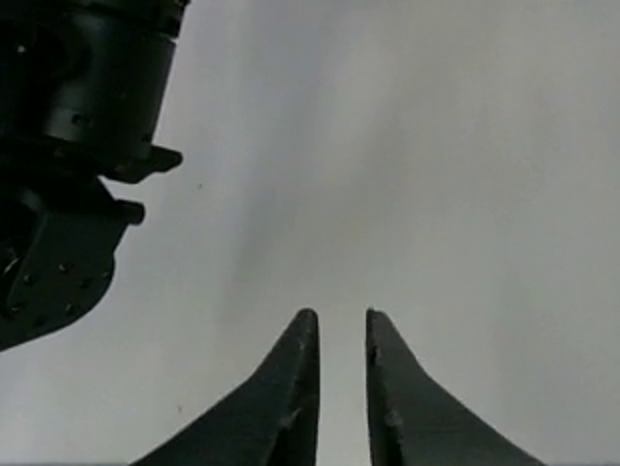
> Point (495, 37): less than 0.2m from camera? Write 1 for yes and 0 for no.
0
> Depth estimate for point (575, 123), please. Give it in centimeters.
Roughly 37.5cm.
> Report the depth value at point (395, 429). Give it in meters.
Roughly 0.090m.
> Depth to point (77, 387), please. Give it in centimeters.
Roughly 49.1cm.
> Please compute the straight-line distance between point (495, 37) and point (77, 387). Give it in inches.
Roughly 12.8in.
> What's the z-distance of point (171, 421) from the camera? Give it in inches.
Roughly 17.5in.
